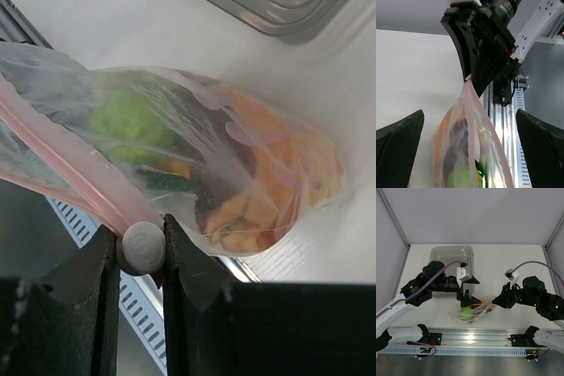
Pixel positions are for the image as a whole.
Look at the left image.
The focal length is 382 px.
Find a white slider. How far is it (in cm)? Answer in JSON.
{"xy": [142, 248], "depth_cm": 11.4}
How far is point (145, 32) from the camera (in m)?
0.519
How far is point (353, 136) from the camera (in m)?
0.381
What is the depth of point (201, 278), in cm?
7.5
